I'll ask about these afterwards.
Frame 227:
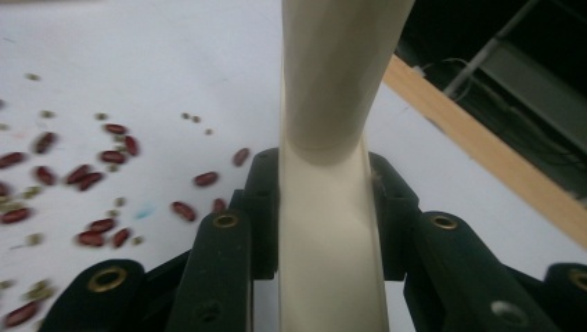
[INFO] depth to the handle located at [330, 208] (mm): 86
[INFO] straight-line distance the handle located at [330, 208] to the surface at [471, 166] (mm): 267
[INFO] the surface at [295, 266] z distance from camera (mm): 77
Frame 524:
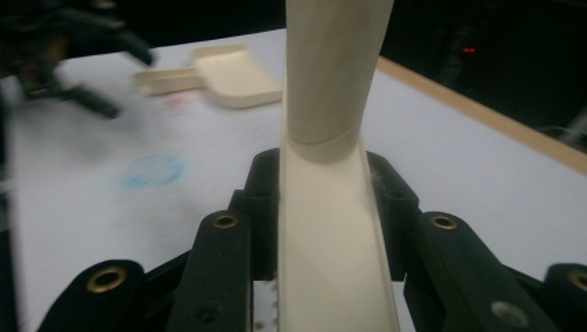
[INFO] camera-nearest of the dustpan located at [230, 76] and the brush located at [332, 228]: brush
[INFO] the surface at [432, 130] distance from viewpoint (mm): 379
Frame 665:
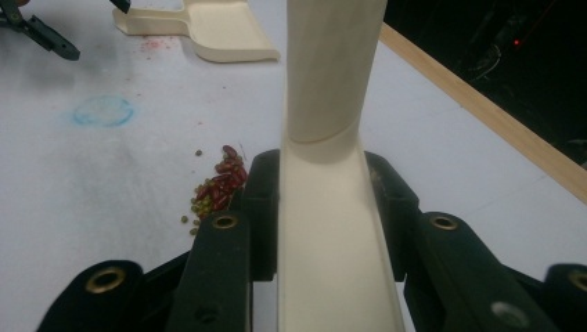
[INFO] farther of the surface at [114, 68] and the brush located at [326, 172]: surface at [114, 68]
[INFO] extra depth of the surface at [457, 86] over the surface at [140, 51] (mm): 103
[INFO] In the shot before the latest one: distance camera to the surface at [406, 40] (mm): 1480
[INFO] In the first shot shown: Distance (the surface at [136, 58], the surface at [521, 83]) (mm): 1562
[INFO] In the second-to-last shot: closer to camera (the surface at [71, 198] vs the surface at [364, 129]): surface at [71, 198]
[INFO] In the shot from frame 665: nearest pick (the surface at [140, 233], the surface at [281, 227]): surface at [281, 227]
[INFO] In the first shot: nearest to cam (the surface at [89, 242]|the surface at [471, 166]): surface at [89, 242]
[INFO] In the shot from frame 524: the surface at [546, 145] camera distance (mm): 405
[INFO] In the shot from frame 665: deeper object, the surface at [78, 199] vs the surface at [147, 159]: surface at [147, 159]
